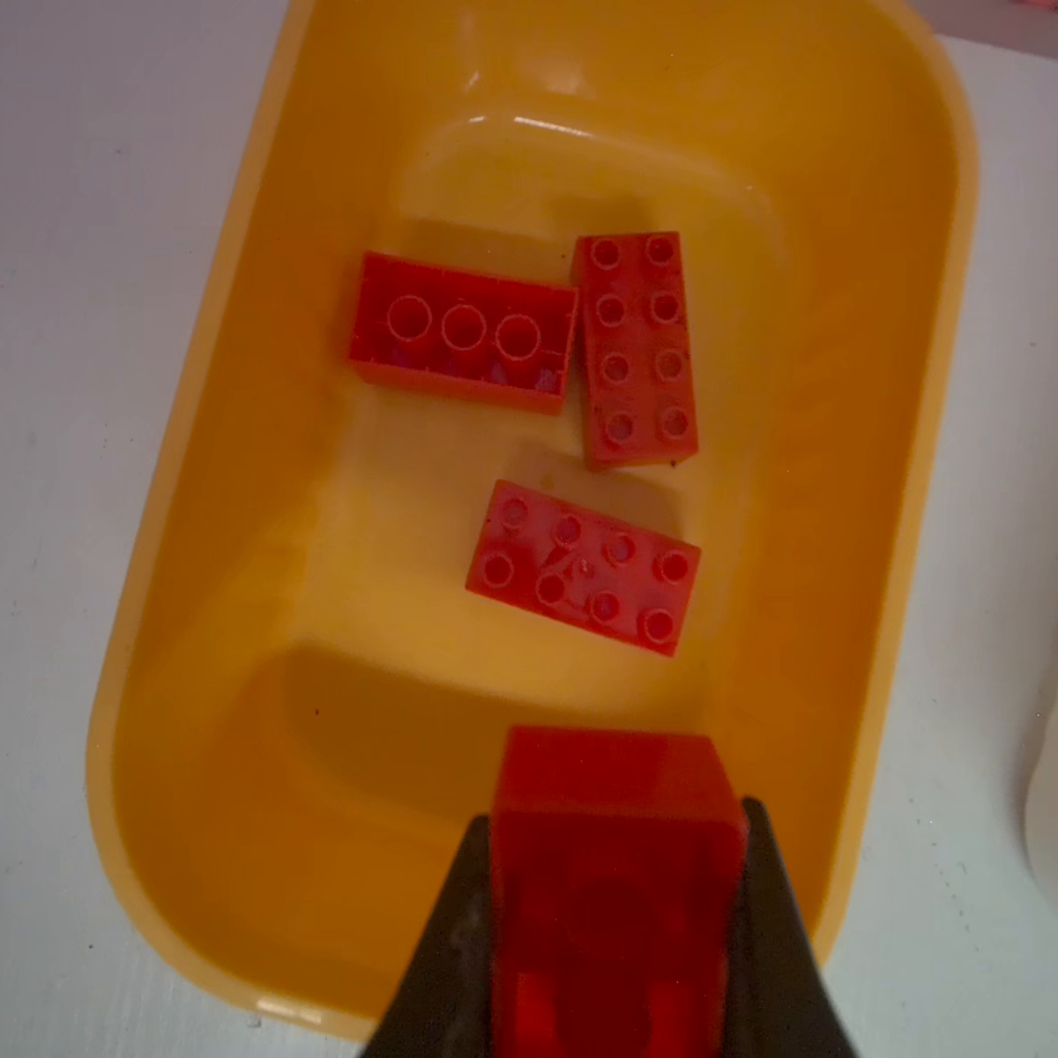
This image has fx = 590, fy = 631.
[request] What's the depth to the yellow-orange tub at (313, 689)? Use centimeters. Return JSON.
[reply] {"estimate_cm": 18.4}
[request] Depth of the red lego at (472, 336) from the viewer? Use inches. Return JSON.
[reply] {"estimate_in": 7.0}
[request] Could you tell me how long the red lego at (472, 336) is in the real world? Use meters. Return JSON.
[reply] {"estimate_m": 0.063}
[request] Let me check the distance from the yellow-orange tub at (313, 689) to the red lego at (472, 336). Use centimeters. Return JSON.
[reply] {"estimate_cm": 11.2}
